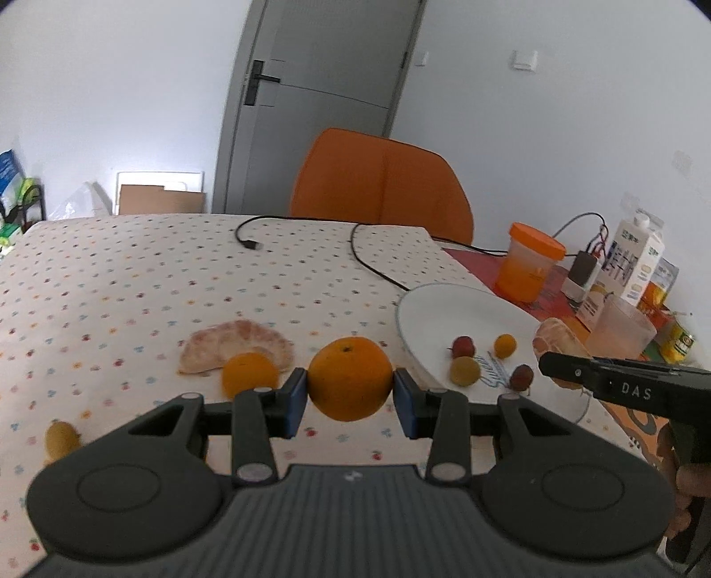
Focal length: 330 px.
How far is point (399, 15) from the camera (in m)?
1.27
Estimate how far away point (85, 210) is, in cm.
106.6
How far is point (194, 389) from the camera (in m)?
0.20
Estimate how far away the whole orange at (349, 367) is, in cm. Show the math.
True span: about 3.8 cm
Endpoints: (349, 336), (351, 421)
Apparent span = sqrt((351 - 349)^2 + (421 - 336)^2) = 85 px
Depth = focal length * true span / apparent span = 330 * 3.8 / 85 = 14.8 cm
